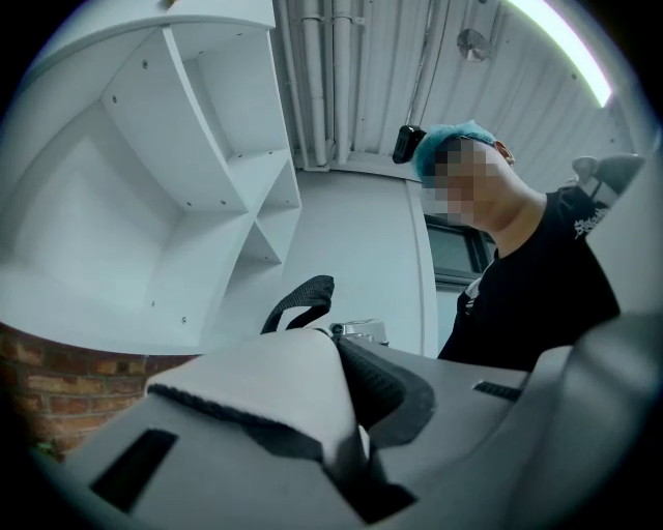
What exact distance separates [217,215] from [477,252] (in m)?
2.256

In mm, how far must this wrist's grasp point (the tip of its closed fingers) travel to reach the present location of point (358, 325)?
120

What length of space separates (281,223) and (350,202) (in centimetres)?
71.3

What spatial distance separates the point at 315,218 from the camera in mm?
1125

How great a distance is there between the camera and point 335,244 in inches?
40.41

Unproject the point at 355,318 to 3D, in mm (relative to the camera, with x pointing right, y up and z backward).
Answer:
(131, -301, -824)

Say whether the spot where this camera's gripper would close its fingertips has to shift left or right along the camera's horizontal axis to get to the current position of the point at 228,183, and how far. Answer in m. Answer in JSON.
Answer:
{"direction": "left", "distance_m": 0.215}

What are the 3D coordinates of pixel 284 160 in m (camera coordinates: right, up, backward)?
(-0.164, 0.354, -0.471)

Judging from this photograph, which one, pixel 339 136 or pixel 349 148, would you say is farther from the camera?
pixel 349 148

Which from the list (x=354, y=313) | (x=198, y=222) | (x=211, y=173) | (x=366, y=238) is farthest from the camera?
(x=366, y=238)

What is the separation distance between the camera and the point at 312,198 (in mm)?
1229

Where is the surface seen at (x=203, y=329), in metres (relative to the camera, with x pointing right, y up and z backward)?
(-0.238, -0.123, -0.230)

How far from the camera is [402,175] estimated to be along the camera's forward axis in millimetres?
1294

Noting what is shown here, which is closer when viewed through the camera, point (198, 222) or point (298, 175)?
point (198, 222)

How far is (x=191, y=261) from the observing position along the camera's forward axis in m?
0.285

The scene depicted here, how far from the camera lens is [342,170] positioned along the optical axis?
1398 mm

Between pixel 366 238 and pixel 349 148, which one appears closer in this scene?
pixel 366 238

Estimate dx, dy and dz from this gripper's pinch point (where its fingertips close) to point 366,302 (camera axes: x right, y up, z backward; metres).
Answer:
(0.186, -0.170, -0.751)

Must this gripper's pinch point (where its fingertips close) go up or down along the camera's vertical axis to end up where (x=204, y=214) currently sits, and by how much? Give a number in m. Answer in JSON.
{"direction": "up", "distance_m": 0.183}

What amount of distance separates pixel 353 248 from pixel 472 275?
1248 millimetres

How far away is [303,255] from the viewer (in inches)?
39.11

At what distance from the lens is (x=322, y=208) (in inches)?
46.16

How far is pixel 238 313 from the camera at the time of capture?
1.652 feet

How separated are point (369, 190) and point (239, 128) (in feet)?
3.599

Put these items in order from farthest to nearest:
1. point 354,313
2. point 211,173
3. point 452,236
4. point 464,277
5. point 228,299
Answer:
point 452,236 > point 464,277 > point 354,313 > point 228,299 > point 211,173

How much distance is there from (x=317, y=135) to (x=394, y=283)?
1.110 m

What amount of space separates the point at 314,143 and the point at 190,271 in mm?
1133
